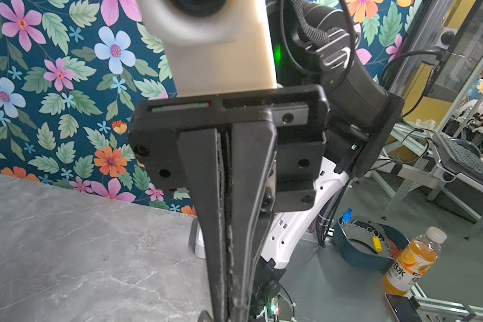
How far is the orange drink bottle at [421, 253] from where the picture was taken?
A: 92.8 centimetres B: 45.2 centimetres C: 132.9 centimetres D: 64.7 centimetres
D
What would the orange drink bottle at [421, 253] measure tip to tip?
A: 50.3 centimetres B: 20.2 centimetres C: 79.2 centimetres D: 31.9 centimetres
B
